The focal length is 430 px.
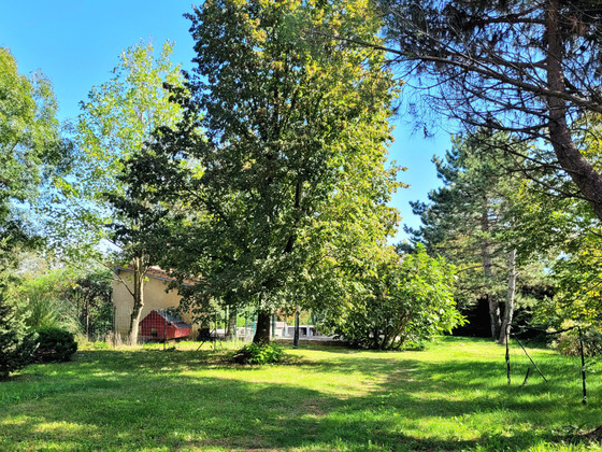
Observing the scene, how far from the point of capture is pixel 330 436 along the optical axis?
4.59 metres

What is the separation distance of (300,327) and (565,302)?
18.2m

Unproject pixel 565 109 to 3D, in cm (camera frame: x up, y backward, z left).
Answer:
(120, -456, -272)

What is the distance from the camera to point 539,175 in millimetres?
5484

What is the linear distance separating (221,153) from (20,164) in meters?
11.0

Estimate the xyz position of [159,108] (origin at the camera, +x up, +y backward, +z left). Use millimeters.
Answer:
(5004, -18071, 6019)

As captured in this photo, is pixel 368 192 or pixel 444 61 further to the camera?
pixel 368 192

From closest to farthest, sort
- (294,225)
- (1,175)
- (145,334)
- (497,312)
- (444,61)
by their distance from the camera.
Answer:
(444,61), (294,225), (1,175), (145,334), (497,312)

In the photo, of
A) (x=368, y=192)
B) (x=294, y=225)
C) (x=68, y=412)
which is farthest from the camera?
(x=368, y=192)

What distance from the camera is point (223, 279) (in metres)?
9.38

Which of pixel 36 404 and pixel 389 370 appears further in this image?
pixel 389 370

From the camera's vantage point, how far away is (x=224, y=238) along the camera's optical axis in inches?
409

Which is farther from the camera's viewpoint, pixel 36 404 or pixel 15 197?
pixel 15 197

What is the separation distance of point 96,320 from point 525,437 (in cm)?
2327

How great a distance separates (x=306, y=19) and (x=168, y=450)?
190 inches

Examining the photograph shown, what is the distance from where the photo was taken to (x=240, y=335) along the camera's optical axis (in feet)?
69.6

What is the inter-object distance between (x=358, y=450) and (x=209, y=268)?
8148 millimetres

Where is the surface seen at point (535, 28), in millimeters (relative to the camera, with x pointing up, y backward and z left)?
(2373, -5322, -2817)

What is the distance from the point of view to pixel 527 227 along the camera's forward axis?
914cm

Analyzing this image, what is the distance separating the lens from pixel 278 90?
11.0m

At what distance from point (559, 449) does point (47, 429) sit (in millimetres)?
5023

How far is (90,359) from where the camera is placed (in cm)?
1133

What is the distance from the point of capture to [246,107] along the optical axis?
11095 millimetres
